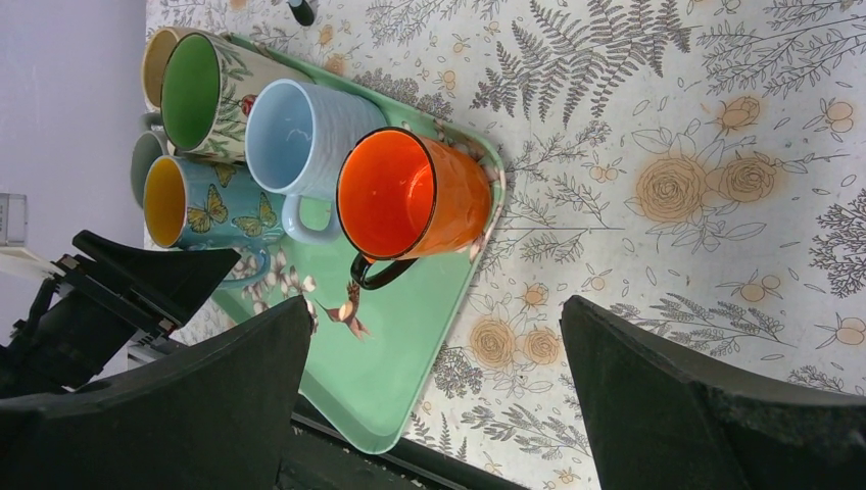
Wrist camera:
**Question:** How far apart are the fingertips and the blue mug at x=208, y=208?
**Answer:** about 32.4 centimetres

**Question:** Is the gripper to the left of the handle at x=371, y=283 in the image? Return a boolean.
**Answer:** false

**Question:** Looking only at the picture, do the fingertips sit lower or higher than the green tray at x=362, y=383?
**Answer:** higher

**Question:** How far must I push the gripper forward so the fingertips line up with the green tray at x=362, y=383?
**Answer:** about 9.5 centimetres

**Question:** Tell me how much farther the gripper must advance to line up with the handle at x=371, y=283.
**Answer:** about 11.6 centimetres

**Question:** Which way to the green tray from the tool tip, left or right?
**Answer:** left

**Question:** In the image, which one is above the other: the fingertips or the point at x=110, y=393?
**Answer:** the fingertips

